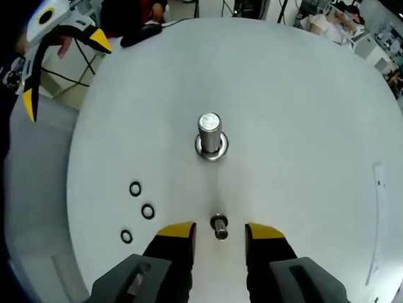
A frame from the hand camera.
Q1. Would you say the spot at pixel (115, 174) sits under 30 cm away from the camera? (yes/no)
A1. Yes

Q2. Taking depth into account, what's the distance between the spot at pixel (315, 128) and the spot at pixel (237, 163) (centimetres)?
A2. ~13.8 cm

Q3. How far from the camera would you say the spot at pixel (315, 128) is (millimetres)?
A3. ~177 mm

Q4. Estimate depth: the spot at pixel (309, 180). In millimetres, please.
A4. ~156 mm

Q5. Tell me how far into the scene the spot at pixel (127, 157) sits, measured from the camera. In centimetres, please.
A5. ~18.5 cm

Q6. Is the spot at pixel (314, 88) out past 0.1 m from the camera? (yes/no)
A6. Yes

